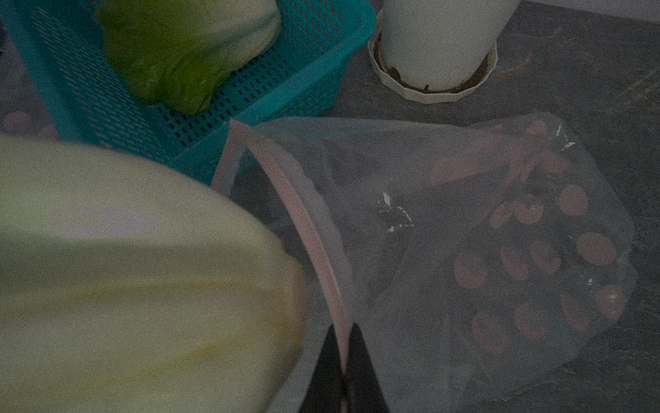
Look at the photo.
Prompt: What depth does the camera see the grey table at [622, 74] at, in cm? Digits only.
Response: 31.1

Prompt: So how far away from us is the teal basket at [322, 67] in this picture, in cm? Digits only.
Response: 20.8

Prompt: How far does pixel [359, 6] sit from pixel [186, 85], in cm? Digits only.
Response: 19.8

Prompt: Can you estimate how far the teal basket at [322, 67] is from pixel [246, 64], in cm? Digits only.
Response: 18.7

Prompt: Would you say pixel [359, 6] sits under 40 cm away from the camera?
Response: Yes

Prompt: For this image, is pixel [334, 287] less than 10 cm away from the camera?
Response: Yes

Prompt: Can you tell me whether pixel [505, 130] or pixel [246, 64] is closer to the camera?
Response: pixel [505, 130]

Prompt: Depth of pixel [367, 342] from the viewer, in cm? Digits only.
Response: 21.7

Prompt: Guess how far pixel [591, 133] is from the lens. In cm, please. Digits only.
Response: 28.8

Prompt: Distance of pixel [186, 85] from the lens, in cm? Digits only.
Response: 28.2

